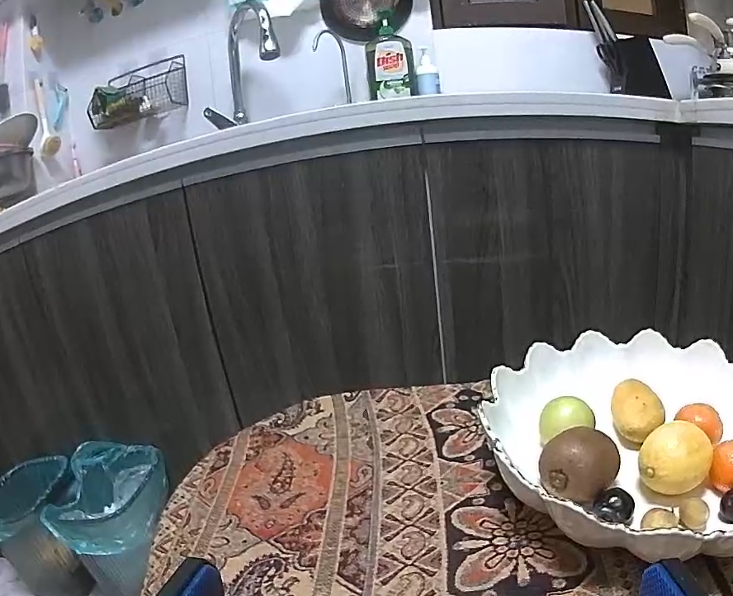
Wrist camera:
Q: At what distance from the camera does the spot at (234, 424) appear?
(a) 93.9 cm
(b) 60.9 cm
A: (a) 93.9 cm
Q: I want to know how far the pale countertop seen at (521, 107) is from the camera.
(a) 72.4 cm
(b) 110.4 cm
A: (a) 72.4 cm
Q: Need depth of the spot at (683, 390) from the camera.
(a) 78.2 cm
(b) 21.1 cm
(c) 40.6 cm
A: (c) 40.6 cm
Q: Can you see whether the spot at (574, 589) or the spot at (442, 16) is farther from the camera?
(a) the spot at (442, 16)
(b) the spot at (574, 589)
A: (a) the spot at (442, 16)
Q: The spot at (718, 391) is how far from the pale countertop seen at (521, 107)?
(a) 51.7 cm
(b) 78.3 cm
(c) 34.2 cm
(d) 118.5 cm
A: (a) 51.7 cm
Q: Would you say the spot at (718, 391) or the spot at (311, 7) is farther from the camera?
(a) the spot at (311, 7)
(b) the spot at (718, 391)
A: (a) the spot at (311, 7)
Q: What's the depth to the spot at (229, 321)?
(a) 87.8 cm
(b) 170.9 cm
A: (a) 87.8 cm
